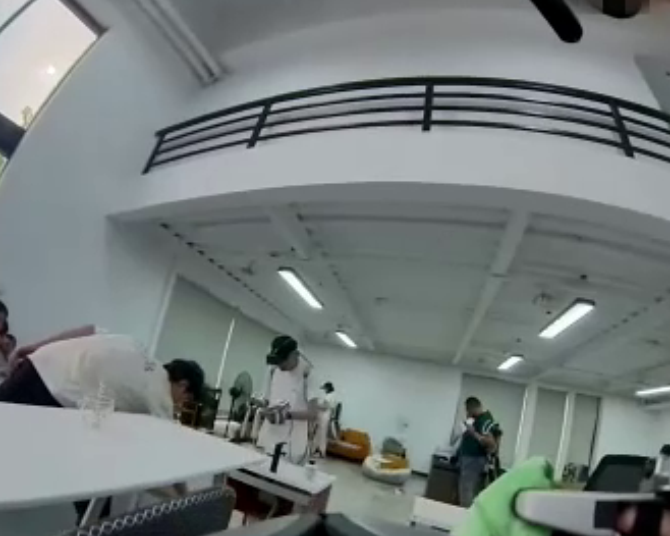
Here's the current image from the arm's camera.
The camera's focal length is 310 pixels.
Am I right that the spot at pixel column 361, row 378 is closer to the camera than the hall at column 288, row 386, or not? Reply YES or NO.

NO

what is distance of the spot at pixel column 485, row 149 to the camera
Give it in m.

It's roughly 2.000 m from the lens.

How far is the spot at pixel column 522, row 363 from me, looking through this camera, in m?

I'd say 5.509 m.

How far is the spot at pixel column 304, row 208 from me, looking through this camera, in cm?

Depth: 299.9 cm.

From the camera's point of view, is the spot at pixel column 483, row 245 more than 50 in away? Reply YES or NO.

YES

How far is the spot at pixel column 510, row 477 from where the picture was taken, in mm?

Roughly 195 mm.

